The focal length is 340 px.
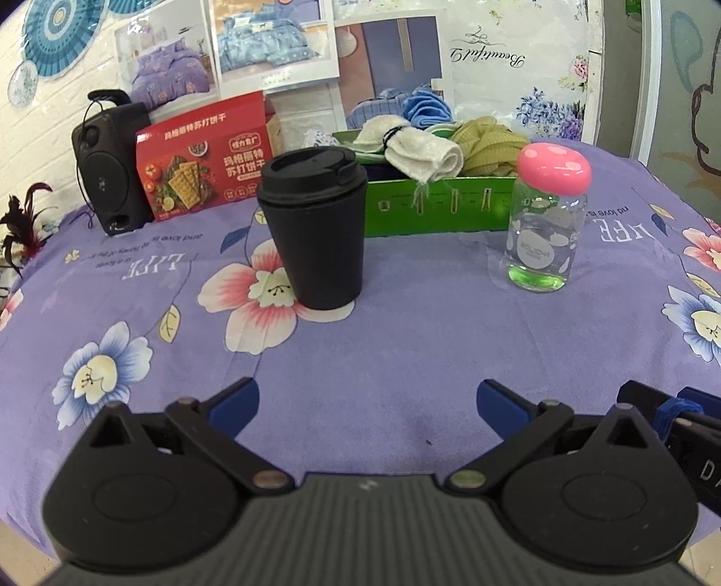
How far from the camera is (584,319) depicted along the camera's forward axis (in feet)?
0.830

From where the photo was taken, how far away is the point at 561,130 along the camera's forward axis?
524 millimetres

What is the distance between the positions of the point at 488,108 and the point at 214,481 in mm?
644

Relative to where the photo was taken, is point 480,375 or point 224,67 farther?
point 224,67

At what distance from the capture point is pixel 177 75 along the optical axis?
0.429 metres

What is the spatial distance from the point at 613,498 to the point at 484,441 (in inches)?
5.96

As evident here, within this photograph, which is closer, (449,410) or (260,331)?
(449,410)

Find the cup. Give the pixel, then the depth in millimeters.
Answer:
[316,230], 235 millimeters

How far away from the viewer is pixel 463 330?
26.0cm

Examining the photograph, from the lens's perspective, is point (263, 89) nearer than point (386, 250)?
No

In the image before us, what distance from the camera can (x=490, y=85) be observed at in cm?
48.1

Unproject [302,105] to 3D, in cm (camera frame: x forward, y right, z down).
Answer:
(51.2, -12.2, -34.2)

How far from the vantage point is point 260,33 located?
0.401 meters

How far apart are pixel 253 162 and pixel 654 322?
54.3 cm

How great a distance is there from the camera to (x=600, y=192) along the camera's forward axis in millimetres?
418

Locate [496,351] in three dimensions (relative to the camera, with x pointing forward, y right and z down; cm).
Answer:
(24.0, 9.5, 3.9)

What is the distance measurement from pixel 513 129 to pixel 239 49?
1.681 ft

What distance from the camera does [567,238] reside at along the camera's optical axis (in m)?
0.249
